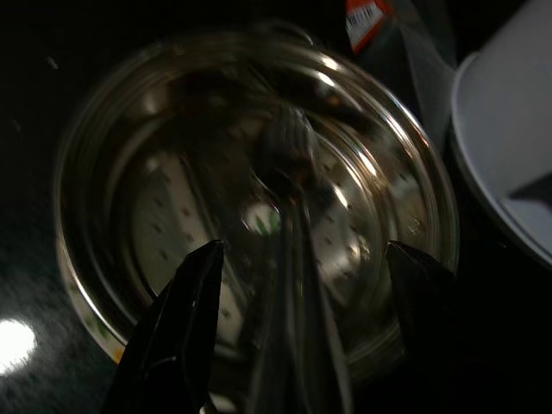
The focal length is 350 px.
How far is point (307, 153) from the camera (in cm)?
19.2
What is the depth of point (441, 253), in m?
0.181
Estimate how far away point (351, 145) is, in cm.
22.3
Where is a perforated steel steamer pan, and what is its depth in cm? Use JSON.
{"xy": [156, 180], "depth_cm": 19.4}
